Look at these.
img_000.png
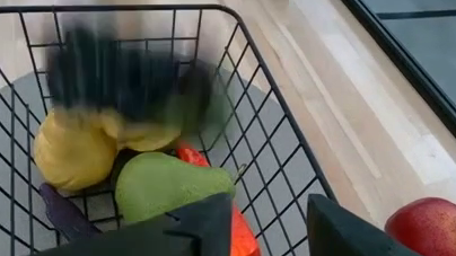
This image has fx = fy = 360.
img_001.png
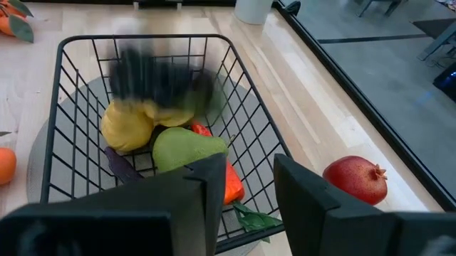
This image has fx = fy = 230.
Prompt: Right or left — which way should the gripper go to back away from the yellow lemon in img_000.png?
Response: right

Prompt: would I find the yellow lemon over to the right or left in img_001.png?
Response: left

